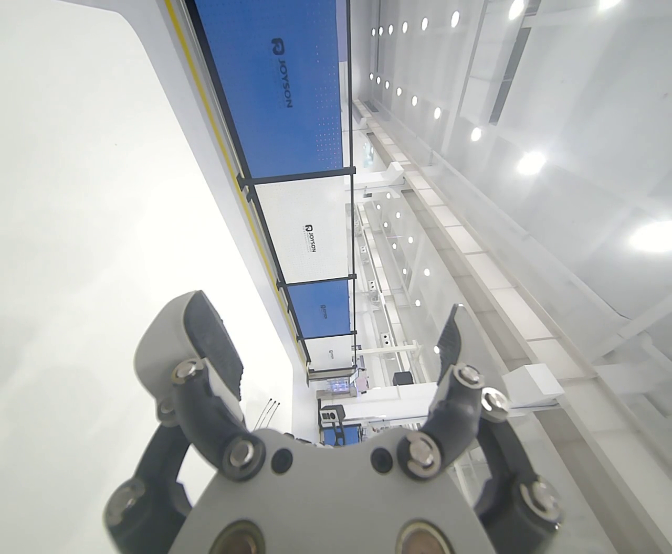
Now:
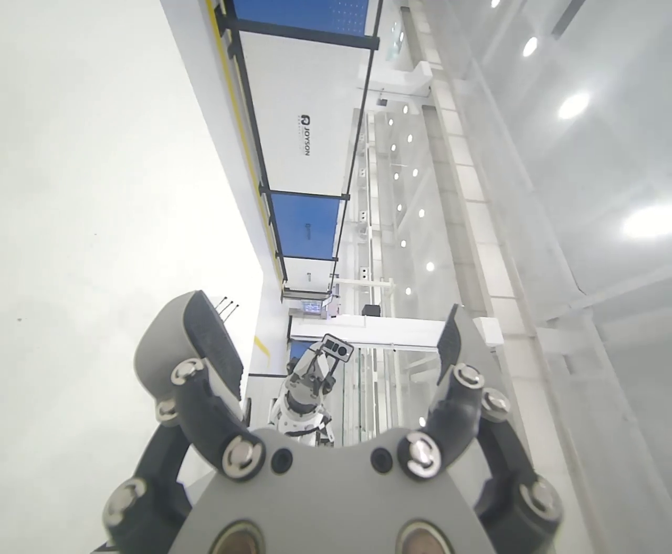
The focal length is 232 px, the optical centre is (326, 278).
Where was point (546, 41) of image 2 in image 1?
[487, 128]
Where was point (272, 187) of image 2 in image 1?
[287, 281]
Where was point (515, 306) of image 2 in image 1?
[558, 346]
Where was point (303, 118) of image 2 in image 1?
[307, 227]
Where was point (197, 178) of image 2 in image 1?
[245, 308]
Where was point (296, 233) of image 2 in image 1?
[313, 315]
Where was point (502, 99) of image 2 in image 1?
[466, 172]
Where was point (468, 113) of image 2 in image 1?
[441, 186]
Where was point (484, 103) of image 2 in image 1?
[452, 177]
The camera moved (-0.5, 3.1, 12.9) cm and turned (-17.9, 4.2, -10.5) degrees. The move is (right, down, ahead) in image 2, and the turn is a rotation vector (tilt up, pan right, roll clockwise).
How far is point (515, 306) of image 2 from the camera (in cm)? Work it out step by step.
Same point in image 1: (558, 346)
Lens distortion: small
Corrected for the turn = (558, 346) rotated by (17.9, -4.2, 10.5) degrees = (506, 305)
Disparity in x = 506 − 515 = -9 px, too small to triangulate
Depth by eye ≈ 310.7 cm
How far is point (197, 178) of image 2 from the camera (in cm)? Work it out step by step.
Same point in image 1: (245, 308)
Lens distortion: small
Corrected for the turn = (245, 308) rotated by (17.9, -4.2, 10.5) degrees = (226, 217)
Disparity in y = 217 − 178 = 39 px
Pixels from centre = 217 − 278 = -61 px
Depth = (focal length × move down − pixels from centre × move ahead) / disparity = (232 × 3.1 − (-61) × 12.9) / 39 = (719.2 − (-786.9)) / 39 = 1506.1 / 39 = 38.6 cm
